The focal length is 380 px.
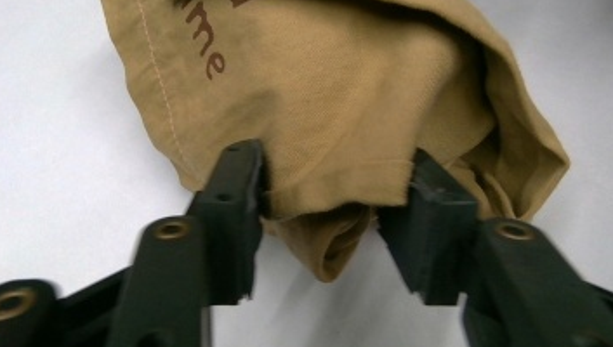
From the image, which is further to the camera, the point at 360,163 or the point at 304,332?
the point at 304,332

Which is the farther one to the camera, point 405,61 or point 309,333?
point 309,333

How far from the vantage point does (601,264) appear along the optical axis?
0.415 feet

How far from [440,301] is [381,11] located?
6.6 centimetres

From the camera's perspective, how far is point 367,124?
8.6 centimetres

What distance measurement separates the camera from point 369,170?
81mm

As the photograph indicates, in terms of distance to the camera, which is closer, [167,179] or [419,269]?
[419,269]

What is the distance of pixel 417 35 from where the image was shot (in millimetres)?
87

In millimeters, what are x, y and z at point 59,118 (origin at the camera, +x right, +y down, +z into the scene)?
(-119, -26, 176)

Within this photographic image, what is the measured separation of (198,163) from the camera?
11.0 cm

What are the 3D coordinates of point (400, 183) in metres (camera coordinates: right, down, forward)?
(0.019, 0.002, 0.079)

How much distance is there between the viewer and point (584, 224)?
5.26 inches

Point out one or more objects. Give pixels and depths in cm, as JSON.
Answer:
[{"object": "cloth", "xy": [334, 68], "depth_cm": 8.9}]

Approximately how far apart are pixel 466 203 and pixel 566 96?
12.7 centimetres

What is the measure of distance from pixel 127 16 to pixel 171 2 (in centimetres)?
2.0

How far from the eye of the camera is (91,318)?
0.203 ft

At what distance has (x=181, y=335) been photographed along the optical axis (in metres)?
0.048

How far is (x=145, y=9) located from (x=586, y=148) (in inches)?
6.57
